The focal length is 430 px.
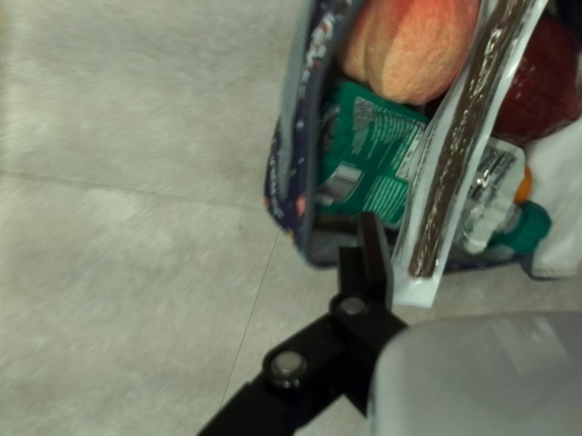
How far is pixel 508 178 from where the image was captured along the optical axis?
25.7cm

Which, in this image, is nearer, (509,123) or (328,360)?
(328,360)

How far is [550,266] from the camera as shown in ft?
1.21

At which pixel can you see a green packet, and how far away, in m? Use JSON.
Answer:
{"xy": [371, 157], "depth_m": 0.223}

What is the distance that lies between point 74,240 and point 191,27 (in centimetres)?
14.7

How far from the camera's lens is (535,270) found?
35.8 centimetres

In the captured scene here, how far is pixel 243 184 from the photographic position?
286mm

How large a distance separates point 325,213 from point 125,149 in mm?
121

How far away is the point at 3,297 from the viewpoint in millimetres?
281

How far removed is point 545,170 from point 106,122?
0.917 ft

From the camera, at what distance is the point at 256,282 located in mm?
329

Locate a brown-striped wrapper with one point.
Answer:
(455, 157)

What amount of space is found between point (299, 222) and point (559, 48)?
16.3 centimetres

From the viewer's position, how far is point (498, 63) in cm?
14.9

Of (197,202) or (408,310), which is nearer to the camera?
(197,202)

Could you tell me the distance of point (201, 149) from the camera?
0.27 metres

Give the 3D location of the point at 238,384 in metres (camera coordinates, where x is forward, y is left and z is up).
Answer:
(0.380, 0.045, -0.145)

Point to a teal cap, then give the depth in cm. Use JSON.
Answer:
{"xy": [528, 229], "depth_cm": 25.4}

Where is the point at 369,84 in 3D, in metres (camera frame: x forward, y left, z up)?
(0.213, -0.039, 0.066)

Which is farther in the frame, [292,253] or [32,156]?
[292,253]
